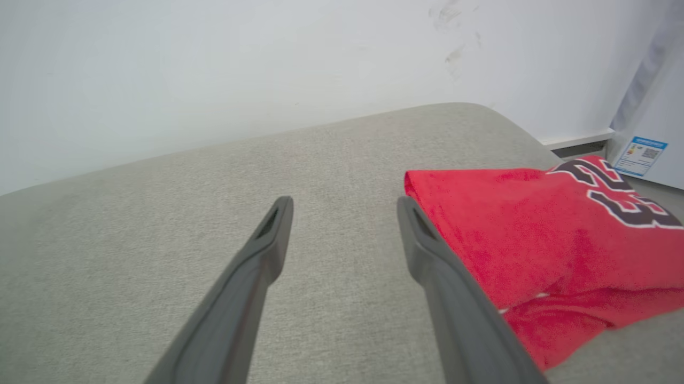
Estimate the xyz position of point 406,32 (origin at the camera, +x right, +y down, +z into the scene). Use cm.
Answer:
(13.7, -32.4, 53.6)

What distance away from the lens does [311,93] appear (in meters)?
0.60

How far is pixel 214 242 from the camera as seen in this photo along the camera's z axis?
0.27 metres

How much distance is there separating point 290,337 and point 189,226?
0.18m

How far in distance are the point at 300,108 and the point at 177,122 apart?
0.29 m

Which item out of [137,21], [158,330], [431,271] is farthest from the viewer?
[137,21]

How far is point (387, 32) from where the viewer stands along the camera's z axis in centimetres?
53.2

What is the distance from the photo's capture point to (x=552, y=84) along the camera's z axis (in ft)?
2.07

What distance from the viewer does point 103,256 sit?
0.28 meters

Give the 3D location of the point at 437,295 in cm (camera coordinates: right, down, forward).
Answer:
(2.6, 2.9, 7.1)

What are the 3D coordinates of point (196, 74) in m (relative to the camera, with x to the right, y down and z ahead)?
(-0.306, -0.243, 0.546)

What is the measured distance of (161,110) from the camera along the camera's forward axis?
0.58m

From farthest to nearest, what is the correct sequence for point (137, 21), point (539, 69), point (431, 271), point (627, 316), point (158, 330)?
1. point (539, 69)
2. point (137, 21)
3. point (158, 330)
4. point (627, 316)
5. point (431, 271)

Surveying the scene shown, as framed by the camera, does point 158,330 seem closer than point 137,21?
Yes

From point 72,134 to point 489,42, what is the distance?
98.6cm

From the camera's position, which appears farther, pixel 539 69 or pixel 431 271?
pixel 539 69

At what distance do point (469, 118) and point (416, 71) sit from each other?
0.24 meters

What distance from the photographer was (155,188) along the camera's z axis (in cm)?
36.7

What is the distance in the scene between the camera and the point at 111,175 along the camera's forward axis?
0.44 m

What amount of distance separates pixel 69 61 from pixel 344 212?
67.0 cm

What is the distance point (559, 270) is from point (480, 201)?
2.85 inches

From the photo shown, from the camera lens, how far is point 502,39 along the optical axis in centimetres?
55.8

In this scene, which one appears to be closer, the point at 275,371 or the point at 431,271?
the point at 431,271
